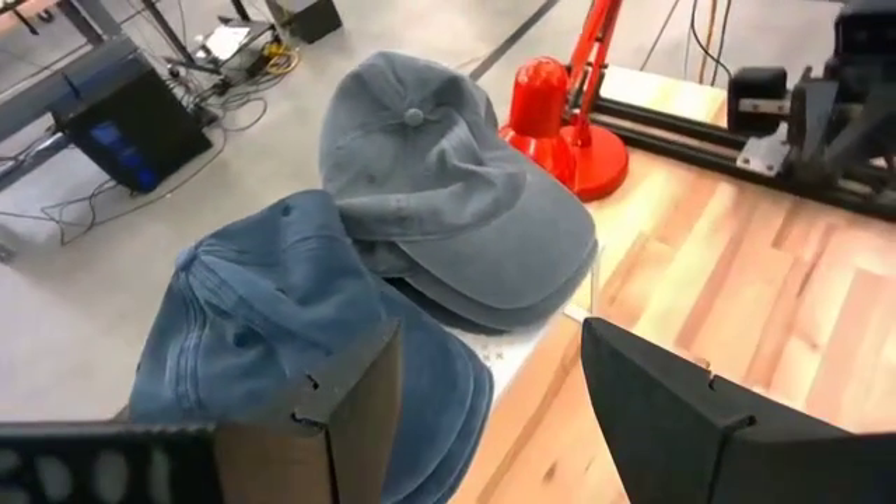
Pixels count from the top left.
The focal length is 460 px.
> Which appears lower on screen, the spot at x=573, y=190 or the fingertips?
the fingertips
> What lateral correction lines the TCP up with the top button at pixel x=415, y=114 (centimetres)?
left: 4.2
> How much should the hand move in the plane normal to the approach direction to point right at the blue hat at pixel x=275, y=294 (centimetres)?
left: 12.2, down: 6.5
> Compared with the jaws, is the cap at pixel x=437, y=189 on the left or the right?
left
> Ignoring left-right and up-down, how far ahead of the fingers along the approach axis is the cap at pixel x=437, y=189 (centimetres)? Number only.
27.9
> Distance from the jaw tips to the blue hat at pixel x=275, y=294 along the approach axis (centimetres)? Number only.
16.3
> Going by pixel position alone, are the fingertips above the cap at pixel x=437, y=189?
no
